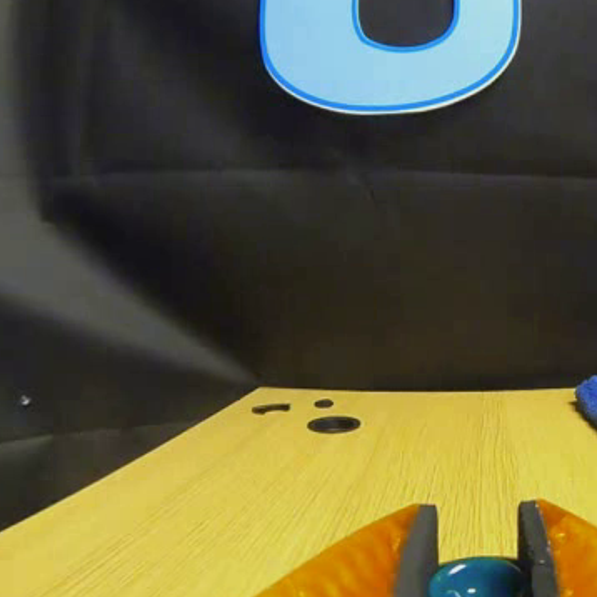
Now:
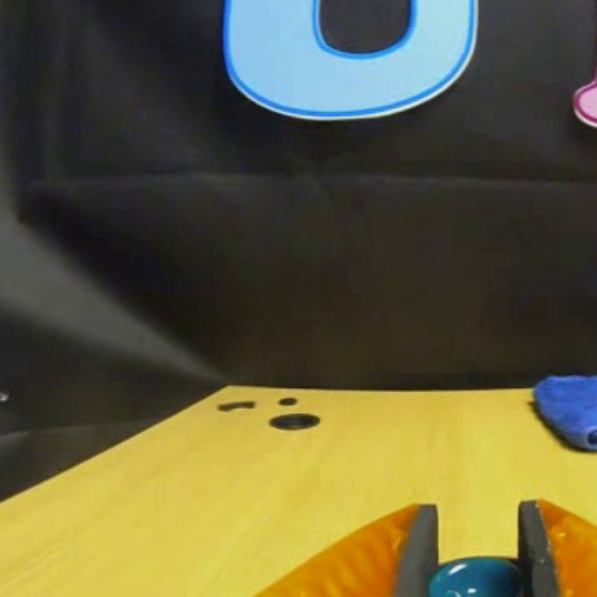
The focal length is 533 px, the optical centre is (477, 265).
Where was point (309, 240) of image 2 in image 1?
[348, 238]
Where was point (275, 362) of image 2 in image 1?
[311, 363]
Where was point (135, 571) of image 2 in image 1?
[185, 588]
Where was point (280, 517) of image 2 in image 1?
[335, 526]
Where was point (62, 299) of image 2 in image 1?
[88, 298]
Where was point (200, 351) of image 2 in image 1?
[233, 352]
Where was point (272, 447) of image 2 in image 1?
[312, 451]
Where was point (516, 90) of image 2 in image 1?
[559, 86]
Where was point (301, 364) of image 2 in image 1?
[337, 365]
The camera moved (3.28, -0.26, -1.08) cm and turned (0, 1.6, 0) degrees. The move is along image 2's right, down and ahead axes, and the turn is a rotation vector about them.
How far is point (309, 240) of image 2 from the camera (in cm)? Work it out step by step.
Match in image 1: (348, 238)
Lens distortion: too large to triangulate
Depth by eye ≈ 60.5 cm
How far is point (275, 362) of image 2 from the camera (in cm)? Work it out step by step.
Match in image 1: (311, 363)
Lens distortion: too large to triangulate
Depth by eye ≈ 64.6 cm
